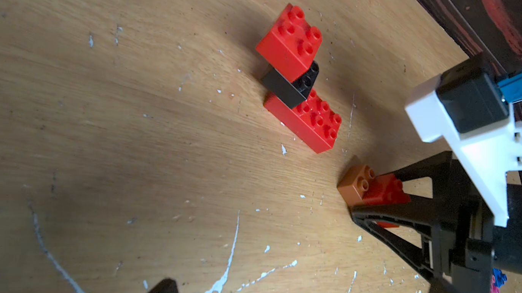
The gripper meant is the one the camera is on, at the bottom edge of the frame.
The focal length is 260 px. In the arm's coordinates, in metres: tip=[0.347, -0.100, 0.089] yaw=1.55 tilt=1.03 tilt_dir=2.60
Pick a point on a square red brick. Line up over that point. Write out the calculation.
Square red brick: pixel (289, 41)
Where the gripper would land: (211, 275)
Gap right in the picture ≈ 0.006 m
Gap up in the picture ≈ 0.125 m
Picture right, in the arm's axes = (cos(yaw), sin(yaw)) = (cos(1.55), sin(1.55)) = (0.021, 1.000)
Picture up, in the arm's axes = (-sin(yaw), cos(yaw)) = (-1.000, 0.021)
Move = gap right * picture right + gap up * picture up = 0.006 * (0.021, 1.000) + 0.125 * (-1.000, 0.021) = (-0.125, 0.009) m
Goal = tip + move = (0.347, -0.100) + (-0.125, 0.009) = (0.222, -0.091) m
Distance to move = sqrt((-0.125)^2 + 0.009^2) = 0.125 m
Lined up before the move (within 0.02 m)? 0.125 >= 0.02, so no
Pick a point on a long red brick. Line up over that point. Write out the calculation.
Long red brick: pixel (313, 120)
Where the gripper would land: (211, 275)
Gap right in the picture ≈ 0.059 m
Gap up in the picture ≈ 0.104 m
Picture right, in the arm's axes = (cos(yaw), sin(yaw)) = (cos(1.55), sin(1.55)) = (0.021, 1.000)
Picture up, in the arm's axes = (-sin(yaw), cos(yaw)) = (-1.000, 0.021)
Move = gap right * picture right + gap up * picture up = 0.059 * (0.021, 1.000) + 0.104 * (-1.000, 0.021) = (-0.103, 0.061) m
Goal = tip + move = (0.347, -0.100) + (-0.103, 0.061) = (0.244, -0.039) m
Distance to move = sqrt((-0.103)^2 + 0.061^2) = 0.120 m
Lined up before the move (within 0.02 m)? 0.120 >= 0.02, so no
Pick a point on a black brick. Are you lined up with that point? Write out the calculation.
Black brick: pixel (296, 85)
Where the gripper would land: (211, 275)
Gap right in the picture ≈ 0.029 m
Gap up in the picture ≈ 0.115 m
Picture right, in the arm's axes = (cos(yaw), sin(yaw)) = (cos(1.55), sin(1.55)) = (0.021, 1.000)
Picture up, in the arm's axes = (-sin(yaw), cos(yaw)) = (-1.000, 0.021)
Move = gap right * picture right + gap up * picture up = 0.029 * (0.021, 1.000) + 0.115 * (-1.000, 0.021) = (-0.114, 0.031) m
Goal = tip + move = (0.347, -0.100) + (-0.114, 0.031) = (0.233, -0.069) m
Distance to move = sqrt((-0.114)^2 + 0.031^2) = 0.118 m
Lined up (within 0.02 m)? 0.118 >= 0.02, so no
